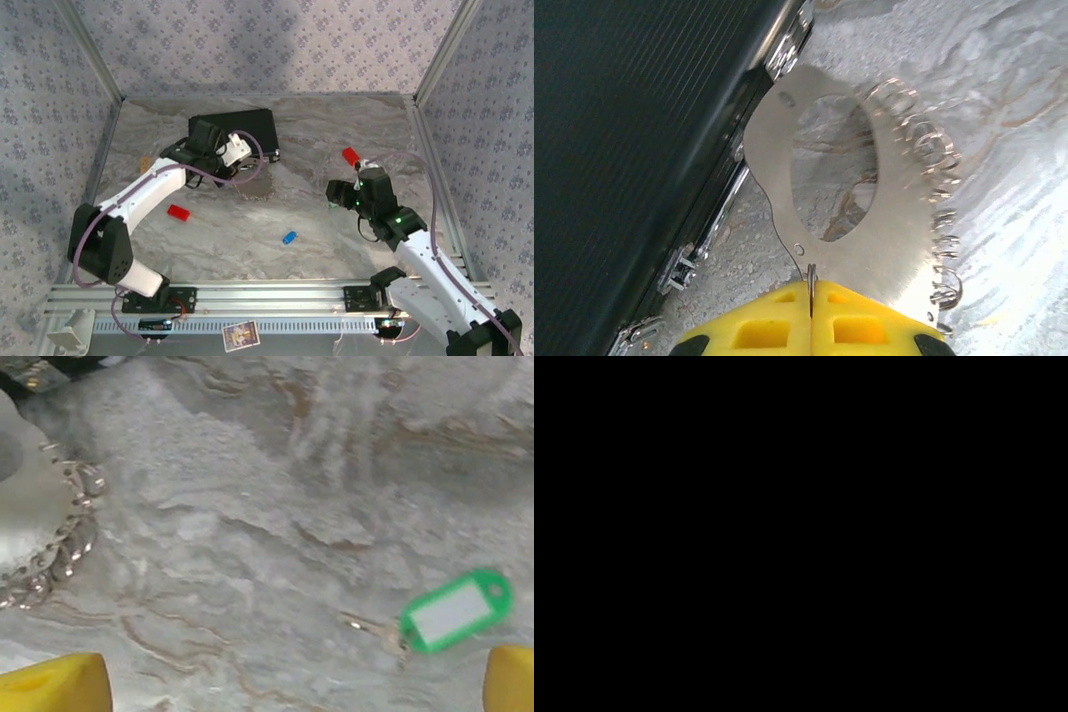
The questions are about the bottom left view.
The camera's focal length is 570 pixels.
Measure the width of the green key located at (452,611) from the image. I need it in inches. 0.9 in.
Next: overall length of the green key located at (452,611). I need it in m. 0.051 m.
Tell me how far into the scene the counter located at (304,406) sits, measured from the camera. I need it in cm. 29.7 cm.
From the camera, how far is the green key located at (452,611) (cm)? 23.5 cm.
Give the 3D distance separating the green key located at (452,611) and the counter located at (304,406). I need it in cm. 12.6 cm.
